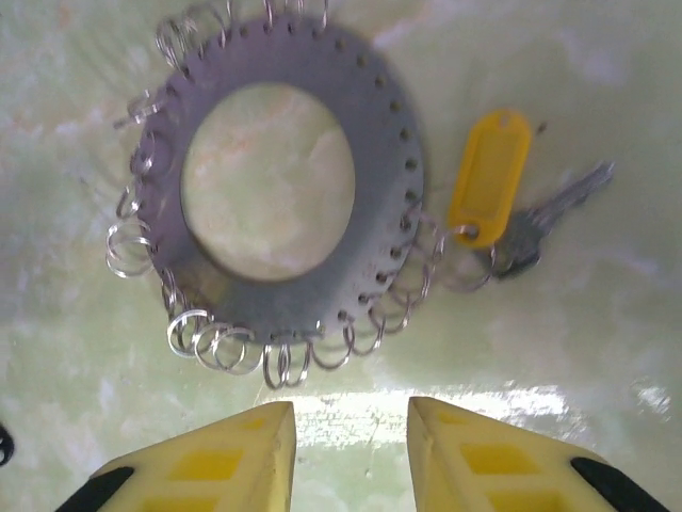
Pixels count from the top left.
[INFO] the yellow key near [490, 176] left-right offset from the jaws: 5.0 cm to the right.
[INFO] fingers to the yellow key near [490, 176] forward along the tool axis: 7.6 cm.
